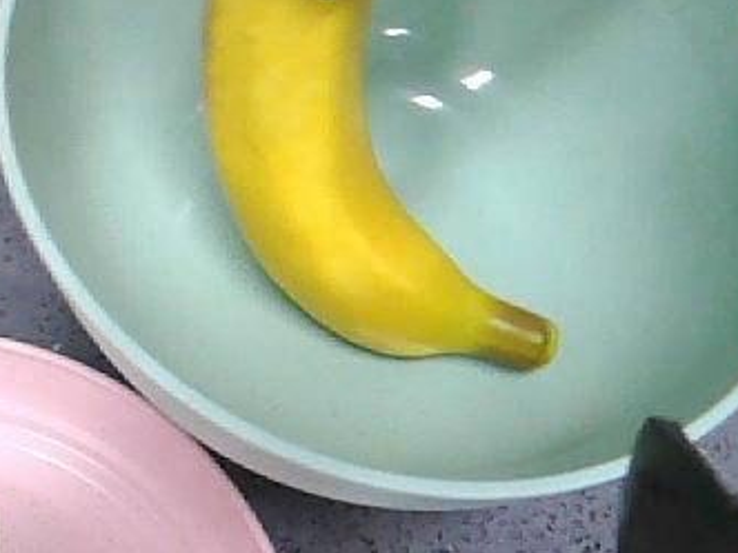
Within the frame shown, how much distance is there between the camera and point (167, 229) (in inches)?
12.20

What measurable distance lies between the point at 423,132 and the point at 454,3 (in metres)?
0.041

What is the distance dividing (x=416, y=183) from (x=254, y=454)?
14.4 cm

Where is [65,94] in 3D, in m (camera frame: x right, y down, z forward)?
(-0.076, -0.046, 0.272)

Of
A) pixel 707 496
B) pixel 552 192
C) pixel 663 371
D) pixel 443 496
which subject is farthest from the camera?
pixel 552 192

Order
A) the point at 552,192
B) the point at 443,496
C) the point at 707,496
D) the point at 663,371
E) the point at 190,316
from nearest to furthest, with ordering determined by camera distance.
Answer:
the point at 707,496, the point at 443,496, the point at 663,371, the point at 190,316, the point at 552,192

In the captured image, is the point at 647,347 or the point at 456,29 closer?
the point at 647,347

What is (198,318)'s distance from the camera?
0.300 meters

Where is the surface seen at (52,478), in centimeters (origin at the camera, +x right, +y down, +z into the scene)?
(-8.2, 5.2, 27.8)

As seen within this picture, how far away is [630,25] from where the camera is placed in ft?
1.044

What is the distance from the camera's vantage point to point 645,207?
0.313 metres

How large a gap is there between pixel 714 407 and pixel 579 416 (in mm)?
59

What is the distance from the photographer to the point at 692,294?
0.930 feet

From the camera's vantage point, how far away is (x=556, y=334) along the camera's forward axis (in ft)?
0.982

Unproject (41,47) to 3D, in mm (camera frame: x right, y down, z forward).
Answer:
(-77, -54, 256)

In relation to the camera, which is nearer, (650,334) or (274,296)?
(650,334)

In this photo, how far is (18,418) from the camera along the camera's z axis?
0.912ft

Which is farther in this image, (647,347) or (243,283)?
(243,283)

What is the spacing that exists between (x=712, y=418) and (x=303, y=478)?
84 millimetres

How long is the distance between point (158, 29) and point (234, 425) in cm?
14.7

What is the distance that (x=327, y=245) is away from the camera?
287mm

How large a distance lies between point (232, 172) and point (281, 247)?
0.078 feet

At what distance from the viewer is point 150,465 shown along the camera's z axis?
27.5 centimetres
